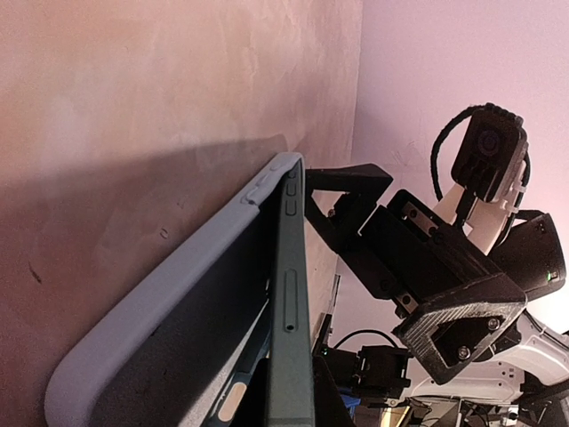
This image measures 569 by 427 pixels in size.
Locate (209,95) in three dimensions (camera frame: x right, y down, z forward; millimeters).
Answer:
(-22, -34, 85)

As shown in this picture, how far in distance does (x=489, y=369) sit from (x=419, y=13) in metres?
0.586

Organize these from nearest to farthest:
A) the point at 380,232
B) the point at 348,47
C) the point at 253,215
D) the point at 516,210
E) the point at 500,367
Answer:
the point at 253,215, the point at 516,210, the point at 380,232, the point at 348,47, the point at 500,367

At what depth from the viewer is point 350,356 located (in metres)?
0.447

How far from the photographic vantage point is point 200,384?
3.23 inches

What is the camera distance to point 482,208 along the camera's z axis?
0.555 ft

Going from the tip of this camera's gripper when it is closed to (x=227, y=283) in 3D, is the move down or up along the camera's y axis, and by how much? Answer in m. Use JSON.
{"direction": "up", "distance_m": 0.031}

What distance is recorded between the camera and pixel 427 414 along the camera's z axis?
0.679 m

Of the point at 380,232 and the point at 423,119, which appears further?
the point at 423,119

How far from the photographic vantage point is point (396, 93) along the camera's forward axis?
497mm

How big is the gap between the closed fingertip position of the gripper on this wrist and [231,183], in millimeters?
66

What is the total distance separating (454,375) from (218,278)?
0.450 ft

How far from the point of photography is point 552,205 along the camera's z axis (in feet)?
1.481

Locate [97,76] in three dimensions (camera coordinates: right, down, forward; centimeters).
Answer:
(-3.4, -2.5, 4.7)

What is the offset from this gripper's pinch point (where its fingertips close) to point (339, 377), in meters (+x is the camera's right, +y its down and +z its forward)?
(0.080, 0.197, 0.334)

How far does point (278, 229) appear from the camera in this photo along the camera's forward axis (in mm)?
91

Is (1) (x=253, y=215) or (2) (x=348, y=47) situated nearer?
(1) (x=253, y=215)

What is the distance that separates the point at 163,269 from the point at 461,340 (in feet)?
0.467

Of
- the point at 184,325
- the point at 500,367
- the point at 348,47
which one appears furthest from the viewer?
the point at 500,367

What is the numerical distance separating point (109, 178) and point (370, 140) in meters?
0.531

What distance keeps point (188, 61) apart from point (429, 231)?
174 mm

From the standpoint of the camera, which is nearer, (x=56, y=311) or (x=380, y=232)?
(x=56, y=311)

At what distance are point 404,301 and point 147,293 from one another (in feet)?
0.543

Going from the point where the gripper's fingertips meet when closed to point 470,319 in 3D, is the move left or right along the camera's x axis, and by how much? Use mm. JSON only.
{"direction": "right", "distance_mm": 91}

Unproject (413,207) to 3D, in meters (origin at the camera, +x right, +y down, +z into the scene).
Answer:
(0.087, -0.004, 0.202)

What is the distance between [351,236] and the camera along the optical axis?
8.36 inches

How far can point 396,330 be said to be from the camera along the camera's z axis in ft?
0.344
